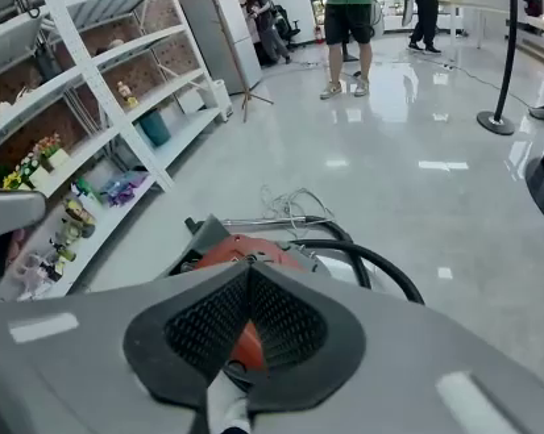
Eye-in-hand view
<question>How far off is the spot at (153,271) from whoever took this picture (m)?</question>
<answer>0.902m</answer>
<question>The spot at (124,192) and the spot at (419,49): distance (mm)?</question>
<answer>3853mm</answer>
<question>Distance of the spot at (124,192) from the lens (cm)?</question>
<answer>103.3cm</answer>
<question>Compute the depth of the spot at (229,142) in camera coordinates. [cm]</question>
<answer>148.8cm</answer>
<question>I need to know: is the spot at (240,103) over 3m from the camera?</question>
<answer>nope</answer>
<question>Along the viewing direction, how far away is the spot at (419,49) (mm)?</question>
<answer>1878mm</answer>
